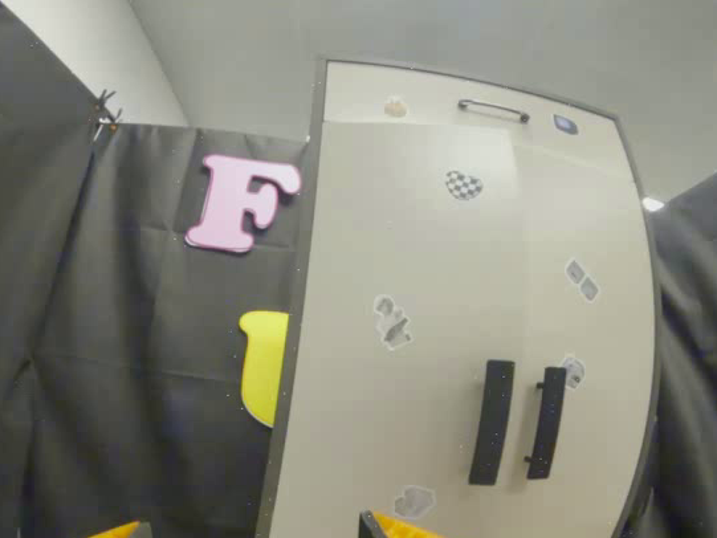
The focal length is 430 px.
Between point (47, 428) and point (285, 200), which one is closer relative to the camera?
point (47, 428)

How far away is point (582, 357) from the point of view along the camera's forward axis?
583 mm

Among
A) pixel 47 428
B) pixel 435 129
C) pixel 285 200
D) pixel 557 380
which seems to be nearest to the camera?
pixel 557 380

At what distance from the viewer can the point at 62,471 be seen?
0.775 metres

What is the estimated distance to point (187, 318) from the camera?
3.374ft

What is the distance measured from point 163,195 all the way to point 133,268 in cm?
27.1

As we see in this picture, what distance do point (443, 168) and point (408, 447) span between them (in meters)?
0.430

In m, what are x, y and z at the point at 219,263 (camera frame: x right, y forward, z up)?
(-0.380, 1.119, 0.022)

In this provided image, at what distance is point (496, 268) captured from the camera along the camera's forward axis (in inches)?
21.94

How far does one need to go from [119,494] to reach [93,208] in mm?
901

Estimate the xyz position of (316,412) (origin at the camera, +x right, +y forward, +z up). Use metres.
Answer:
(-0.048, 0.512, -0.208)

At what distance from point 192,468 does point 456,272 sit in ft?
2.757

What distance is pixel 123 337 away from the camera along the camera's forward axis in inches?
36.63

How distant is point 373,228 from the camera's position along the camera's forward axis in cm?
57.2

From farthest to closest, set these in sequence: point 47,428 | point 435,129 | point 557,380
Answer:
point 47,428
point 435,129
point 557,380

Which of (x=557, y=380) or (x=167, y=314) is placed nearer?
(x=557, y=380)

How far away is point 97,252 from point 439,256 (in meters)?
0.900

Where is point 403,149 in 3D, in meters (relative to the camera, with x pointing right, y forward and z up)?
(0.074, 0.607, 0.200)

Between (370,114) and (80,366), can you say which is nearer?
(370,114)

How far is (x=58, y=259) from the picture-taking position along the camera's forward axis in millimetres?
938

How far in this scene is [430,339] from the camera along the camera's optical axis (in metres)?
0.530

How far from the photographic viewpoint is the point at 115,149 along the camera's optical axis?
43.90 inches

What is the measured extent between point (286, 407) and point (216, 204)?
86.4cm
